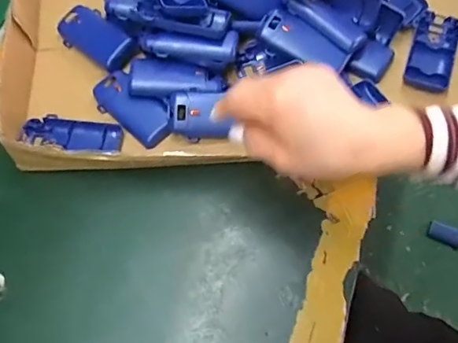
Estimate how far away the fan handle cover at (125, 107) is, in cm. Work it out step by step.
Edge pixels: (100, 81), (167, 136)
Physical span ~ 8.6 cm
Apparent span = sqrt((167 - 100)**2 + (136 - 81)**2) = 87 px
Focal length ~ 460 px
Distance from the camera = focal length * physical span / apparent span = 460 * 8.6 / 87 = 45.5 cm
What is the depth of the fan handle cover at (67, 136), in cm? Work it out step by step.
Edge pixels: (23, 126), (122, 142)
Physical span ~ 9.7 cm
Apparent span = sqrt((122 - 23)**2 + (142 - 126)**2) = 100 px
Distance from the camera = focal length * physical span / apparent span = 460 * 9.7 / 100 = 44.6 cm
